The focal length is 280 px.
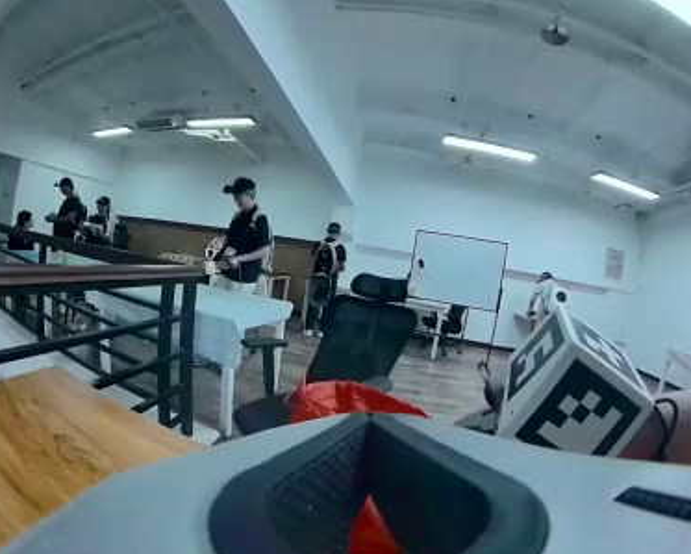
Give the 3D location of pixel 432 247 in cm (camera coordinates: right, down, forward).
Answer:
(115.8, -39.8, 361.4)

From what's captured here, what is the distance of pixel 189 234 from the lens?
521.9 centimetres

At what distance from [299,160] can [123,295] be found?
4173mm

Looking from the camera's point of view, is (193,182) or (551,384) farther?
(193,182)

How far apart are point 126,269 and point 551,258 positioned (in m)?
5.674

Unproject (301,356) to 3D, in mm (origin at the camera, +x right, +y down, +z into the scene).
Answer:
(-522, 927, 3185)

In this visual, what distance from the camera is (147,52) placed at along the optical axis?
2620 millimetres

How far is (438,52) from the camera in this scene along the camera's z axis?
2.424 m

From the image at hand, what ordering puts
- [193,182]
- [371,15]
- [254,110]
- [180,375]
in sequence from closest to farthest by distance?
[180,375], [371,15], [254,110], [193,182]

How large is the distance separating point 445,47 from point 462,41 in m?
0.190

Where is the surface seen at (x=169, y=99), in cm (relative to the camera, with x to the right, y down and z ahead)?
(-292.2, -290.0, 376.2)

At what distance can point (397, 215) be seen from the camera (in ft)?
15.289

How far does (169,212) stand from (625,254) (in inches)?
365.75

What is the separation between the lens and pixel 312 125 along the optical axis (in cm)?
219.8

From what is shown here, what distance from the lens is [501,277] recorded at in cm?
332.8

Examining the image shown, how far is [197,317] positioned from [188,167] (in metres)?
4.976

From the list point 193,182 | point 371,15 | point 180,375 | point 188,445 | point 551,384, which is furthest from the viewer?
point 193,182

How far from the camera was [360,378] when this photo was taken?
1.310 metres

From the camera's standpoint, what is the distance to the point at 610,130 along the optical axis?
262.1 centimetres

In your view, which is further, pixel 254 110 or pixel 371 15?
pixel 254 110

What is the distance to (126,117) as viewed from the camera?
4.345 meters

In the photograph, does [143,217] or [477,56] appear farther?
[143,217]

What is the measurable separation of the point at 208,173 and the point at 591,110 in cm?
630.6
